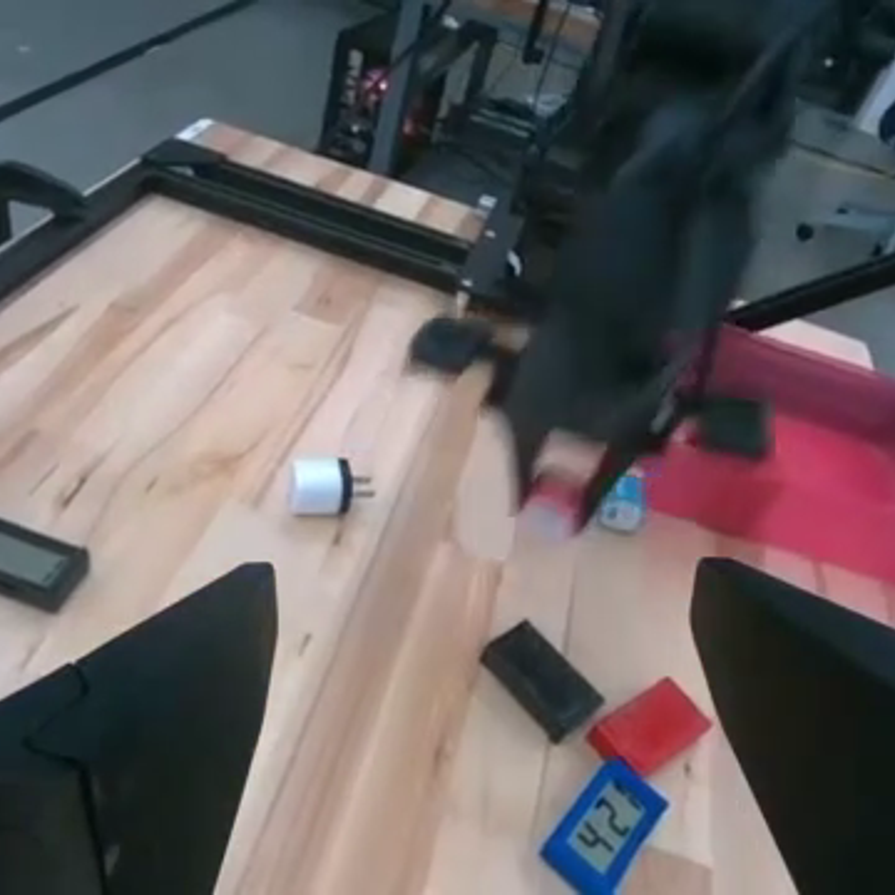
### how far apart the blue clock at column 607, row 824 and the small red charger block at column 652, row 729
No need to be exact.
0.06 m

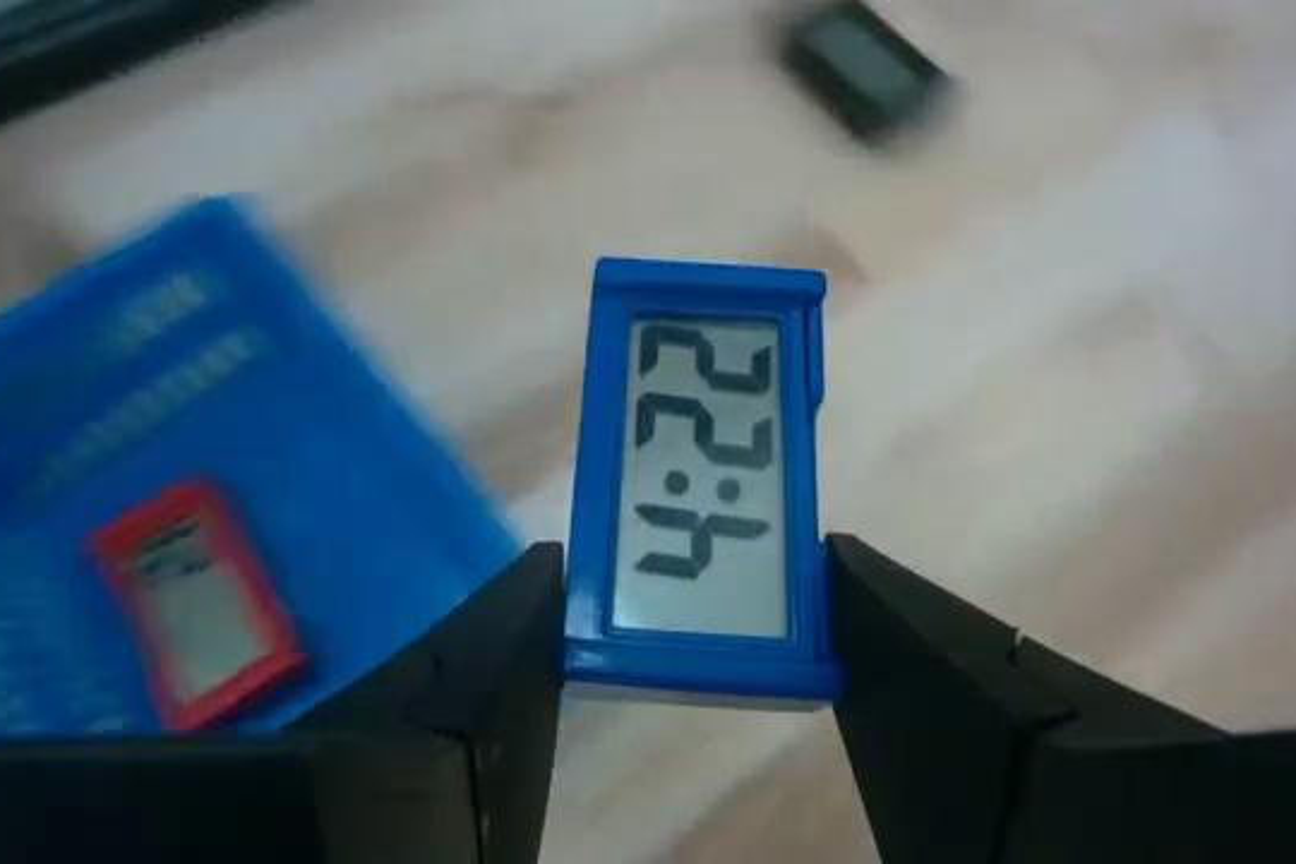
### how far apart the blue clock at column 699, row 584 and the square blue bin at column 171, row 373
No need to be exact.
0.19 m

